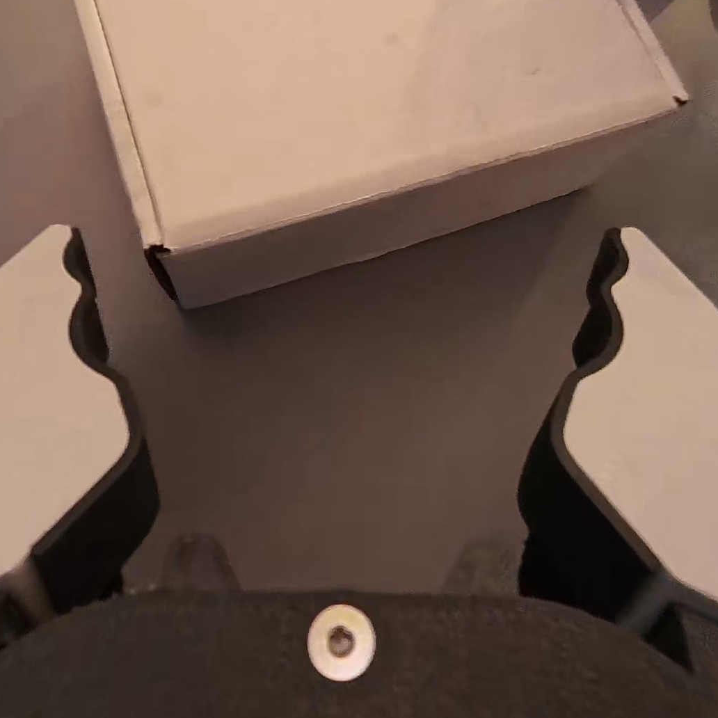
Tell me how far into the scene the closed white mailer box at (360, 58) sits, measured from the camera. about 13.5 centimetres
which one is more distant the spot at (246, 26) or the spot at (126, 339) the spot at (126, 339)
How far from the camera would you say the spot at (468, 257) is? about 19.3 centimetres
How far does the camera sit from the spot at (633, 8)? about 15.2 centimetres
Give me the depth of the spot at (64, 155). about 17.4 centimetres
